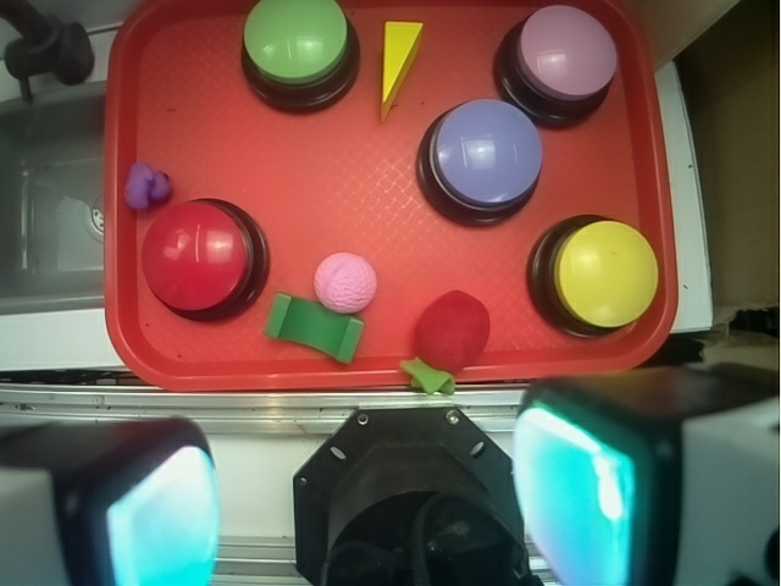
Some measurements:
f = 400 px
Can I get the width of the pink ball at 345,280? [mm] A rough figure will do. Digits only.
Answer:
40
